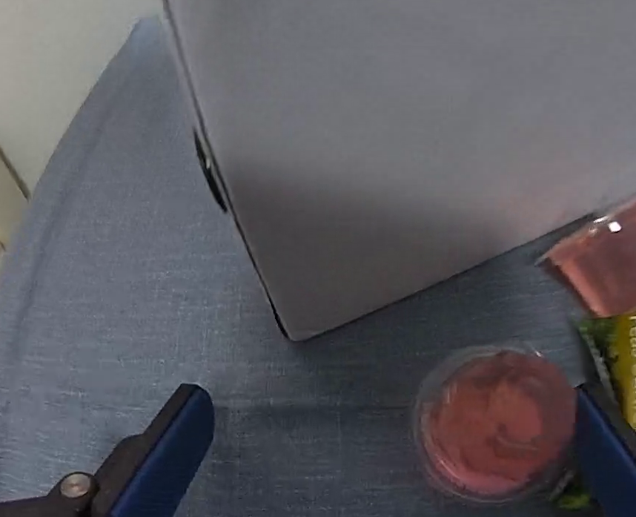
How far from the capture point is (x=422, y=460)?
115 millimetres

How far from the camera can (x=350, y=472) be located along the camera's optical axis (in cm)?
11.6

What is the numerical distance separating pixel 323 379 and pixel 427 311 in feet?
0.129

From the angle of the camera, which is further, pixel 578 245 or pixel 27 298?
pixel 27 298

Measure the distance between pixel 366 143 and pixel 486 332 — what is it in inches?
3.14

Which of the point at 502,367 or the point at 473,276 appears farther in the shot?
the point at 473,276

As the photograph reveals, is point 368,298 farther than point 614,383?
Yes

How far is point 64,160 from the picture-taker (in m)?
0.210

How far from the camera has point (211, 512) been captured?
0.371 feet

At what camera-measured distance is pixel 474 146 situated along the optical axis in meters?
0.096

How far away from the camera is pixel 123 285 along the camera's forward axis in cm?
16.0

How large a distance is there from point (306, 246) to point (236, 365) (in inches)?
2.16

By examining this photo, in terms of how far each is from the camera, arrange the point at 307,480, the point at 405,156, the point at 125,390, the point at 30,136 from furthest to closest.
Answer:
the point at 30,136, the point at 125,390, the point at 307,480, the point at 405,156

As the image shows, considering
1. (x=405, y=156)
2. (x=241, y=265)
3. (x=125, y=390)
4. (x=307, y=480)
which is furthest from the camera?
(x=241, y=265)

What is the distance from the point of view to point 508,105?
0.292ft

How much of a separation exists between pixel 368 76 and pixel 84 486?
91mm

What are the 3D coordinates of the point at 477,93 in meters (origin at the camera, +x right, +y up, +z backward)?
(0.031, 0.033, -0.083)

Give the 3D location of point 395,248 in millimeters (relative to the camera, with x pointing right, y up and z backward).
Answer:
(20, 3, -118)

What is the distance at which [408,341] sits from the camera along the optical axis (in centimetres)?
13.6

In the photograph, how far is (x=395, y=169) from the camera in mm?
94

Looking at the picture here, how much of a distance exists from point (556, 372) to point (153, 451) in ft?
0.324

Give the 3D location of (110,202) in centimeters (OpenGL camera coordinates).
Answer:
(-9.3, 2.4, -18.6)

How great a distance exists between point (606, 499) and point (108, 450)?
139 millimetres
